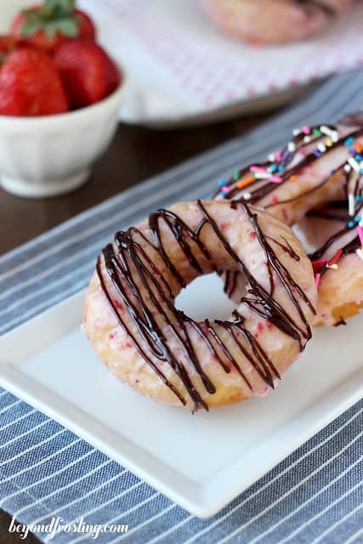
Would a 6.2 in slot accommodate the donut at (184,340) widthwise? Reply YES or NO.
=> YES
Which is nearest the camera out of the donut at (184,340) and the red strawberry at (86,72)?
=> the donut
